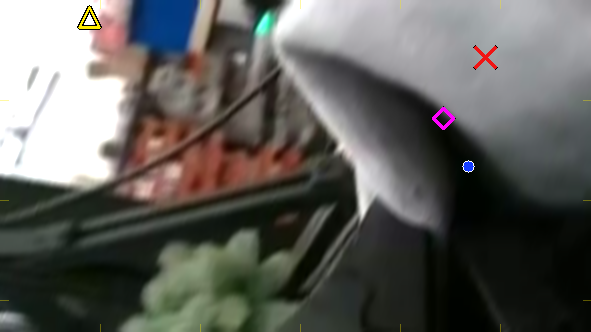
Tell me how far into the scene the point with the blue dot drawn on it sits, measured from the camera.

96 mm

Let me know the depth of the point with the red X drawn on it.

85 mm

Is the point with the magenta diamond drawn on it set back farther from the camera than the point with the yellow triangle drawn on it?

No

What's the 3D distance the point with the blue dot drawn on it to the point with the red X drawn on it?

18 mm

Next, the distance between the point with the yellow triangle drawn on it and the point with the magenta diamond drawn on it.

3868 mm

